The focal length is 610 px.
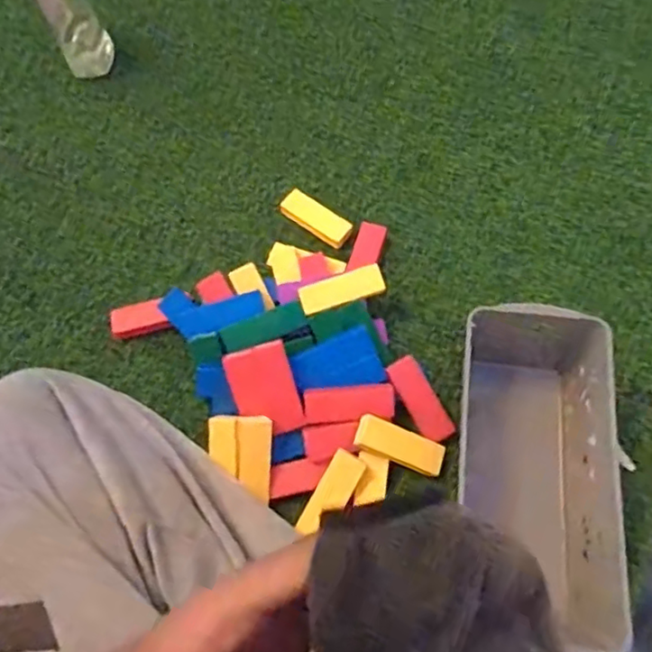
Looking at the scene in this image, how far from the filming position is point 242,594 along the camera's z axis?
9.36 inches

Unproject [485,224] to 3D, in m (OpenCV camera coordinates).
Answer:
(0.189, -0.120, 0.707)

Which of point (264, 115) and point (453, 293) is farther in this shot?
point (264, 115)

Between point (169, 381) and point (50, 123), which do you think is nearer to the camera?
point (169, 381)

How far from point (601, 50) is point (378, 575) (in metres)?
0.806

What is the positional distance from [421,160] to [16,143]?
20.70 inches

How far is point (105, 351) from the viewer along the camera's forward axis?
2.222 ft

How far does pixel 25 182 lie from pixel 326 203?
38.2cm

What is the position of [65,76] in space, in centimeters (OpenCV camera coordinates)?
(-36.1, -34.7, 83.1)

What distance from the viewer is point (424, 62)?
2.649 feet

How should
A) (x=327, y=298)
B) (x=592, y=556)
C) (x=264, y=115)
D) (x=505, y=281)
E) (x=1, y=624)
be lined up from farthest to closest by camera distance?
1. (x=264, y=115)
2. (x=505, y=281)
3. (x=327, y=298)
4. (x=592, y=556)
5. (x=1, y=624)

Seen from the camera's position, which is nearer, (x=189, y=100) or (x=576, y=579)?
(x=576, y=579)

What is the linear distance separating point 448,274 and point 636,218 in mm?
231

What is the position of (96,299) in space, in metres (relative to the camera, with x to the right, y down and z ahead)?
(-0.260, -0.031, 0.698)

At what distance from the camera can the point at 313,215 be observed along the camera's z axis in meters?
0.708

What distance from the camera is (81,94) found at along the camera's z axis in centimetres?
82.2

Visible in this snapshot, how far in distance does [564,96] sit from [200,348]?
56.1 centimetres

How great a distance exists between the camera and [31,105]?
821 millimetres

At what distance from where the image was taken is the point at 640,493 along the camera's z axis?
0.583 m

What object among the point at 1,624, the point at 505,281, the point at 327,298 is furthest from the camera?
the point at 505,281

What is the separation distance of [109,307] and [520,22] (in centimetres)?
66.9

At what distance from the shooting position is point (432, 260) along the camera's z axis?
0.690 m

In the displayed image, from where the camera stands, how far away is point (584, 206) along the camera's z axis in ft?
2.313
